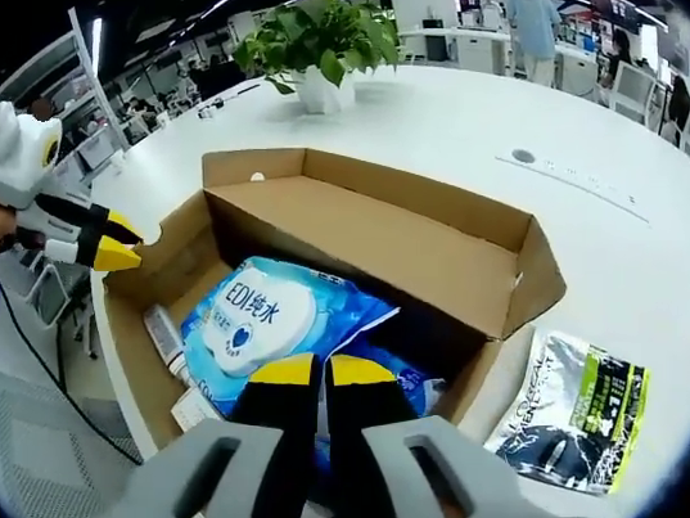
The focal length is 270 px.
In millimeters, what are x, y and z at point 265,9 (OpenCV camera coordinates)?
(-1710, -5751, 4061)

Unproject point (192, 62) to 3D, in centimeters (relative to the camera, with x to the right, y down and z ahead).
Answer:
(-330.4, -430.0, 407.4)

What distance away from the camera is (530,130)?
38.4 centimetres

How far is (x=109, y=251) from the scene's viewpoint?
166 mm

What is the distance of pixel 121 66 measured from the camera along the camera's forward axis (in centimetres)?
314.5

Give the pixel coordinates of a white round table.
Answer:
(551, 138)

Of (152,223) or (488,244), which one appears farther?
(152,223)

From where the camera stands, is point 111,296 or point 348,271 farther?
point 111,296

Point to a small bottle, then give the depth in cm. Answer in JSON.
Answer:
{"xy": [163, 333], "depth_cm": 20.9}

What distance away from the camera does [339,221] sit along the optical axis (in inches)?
8.53

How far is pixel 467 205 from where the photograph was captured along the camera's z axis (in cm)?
24.0

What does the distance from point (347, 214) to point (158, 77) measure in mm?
6598

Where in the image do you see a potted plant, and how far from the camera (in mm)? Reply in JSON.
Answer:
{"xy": [320, 48], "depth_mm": 414}

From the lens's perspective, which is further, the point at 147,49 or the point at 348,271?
the point at 147,49

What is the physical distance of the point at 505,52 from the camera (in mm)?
1947

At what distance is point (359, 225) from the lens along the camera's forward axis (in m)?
0.214

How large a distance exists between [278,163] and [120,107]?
6527 mm

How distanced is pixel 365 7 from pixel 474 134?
36.7 centimetres

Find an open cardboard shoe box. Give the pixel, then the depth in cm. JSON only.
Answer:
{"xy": [422, 247], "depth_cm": 19.5}

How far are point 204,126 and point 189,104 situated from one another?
4.487 meters

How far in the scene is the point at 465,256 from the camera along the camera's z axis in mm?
192
